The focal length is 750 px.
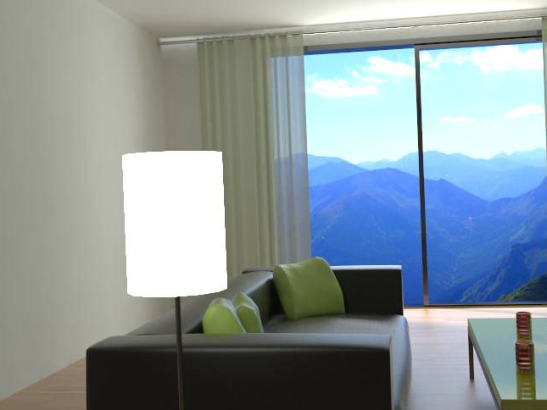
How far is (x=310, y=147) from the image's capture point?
42.8ft

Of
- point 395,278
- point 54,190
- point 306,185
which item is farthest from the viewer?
point 306,185

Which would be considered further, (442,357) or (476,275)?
(476,275)

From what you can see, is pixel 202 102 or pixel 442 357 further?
pixel 202 102

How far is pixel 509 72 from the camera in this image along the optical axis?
12541mm

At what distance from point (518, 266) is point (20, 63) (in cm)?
995

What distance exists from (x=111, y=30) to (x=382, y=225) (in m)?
7.88

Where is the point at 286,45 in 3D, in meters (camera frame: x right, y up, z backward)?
(0.12, 1.48, -6.93)

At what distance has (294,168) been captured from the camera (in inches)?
273

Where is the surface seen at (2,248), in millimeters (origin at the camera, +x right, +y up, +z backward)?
(-1557, -251, -4381)

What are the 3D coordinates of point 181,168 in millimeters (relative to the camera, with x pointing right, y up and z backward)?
(-249, 98, -2057)

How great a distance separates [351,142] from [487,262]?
3094 millimetres

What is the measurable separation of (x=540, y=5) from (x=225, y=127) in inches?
118

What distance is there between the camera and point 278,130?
6961 mm

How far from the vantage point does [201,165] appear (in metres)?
2.08

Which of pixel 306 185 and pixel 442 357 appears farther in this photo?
pixel 306 185

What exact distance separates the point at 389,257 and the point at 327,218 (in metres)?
1.27

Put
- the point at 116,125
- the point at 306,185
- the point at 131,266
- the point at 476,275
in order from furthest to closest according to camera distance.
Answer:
the point at 476,275 → the point at 306,185 → the point at 116,125 → the point at 131,266

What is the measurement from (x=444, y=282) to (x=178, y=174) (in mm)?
11419

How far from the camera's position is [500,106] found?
1260cm

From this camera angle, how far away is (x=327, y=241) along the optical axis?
515 inches

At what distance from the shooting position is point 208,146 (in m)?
7.08

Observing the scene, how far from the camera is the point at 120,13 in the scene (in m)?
6.20
